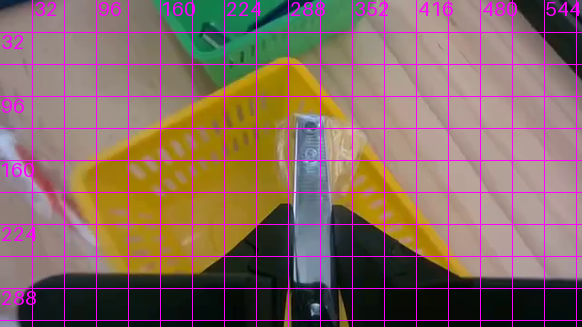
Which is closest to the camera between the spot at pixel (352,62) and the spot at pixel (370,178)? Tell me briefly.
The spot at pixel (370,178) is closest.

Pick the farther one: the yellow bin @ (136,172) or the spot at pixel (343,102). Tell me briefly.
I think the spot at pixel (343,102).

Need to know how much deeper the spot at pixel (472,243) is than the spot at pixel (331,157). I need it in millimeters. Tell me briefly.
67 mm, approximately.

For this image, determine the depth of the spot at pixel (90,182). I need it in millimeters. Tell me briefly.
Roughly 115 mm.

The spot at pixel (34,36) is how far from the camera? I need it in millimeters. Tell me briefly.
197 mm.

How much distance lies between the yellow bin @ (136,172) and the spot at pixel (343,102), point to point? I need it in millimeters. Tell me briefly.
Just about 137 mm.

